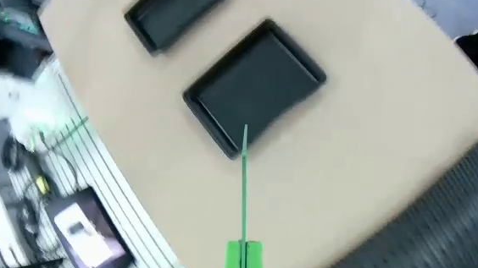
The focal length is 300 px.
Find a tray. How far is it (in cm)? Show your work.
Position in the image: (265, 74)
Edges: (224, 55), (278, 116)
Span in pixels = sqrt((278 - 224)**2 + (116 - 55)**2) = 81 px
Physical span ~ 12.9 cm
Distance = focal length * physical span / span in pixels = 300 * 12.9 / 81 = 47.8 cm
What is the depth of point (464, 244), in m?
0.346
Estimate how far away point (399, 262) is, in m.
0.382
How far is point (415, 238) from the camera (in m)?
0.374
